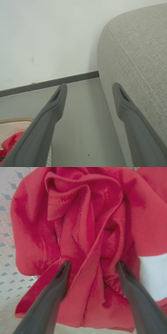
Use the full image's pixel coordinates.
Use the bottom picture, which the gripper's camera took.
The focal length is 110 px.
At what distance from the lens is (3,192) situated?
127 mm

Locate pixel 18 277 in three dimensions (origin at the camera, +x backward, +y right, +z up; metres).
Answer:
(-0.200, -0.107, -0.044)

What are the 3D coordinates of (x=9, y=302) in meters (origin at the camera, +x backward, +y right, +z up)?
(-0.195, -0.120, -0.084)

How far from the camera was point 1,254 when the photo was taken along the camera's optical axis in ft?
0.53

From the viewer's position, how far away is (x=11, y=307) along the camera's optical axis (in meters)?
0.20

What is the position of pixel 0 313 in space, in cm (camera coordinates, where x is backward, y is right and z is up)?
(-18.0, -12.5, -9.5)

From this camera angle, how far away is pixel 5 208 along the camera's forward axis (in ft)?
0.45

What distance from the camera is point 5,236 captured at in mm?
156

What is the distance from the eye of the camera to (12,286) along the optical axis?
0.20 metres

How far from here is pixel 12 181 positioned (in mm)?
126

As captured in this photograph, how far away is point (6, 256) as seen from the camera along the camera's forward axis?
0.17m

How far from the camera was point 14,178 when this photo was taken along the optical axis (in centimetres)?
12.6
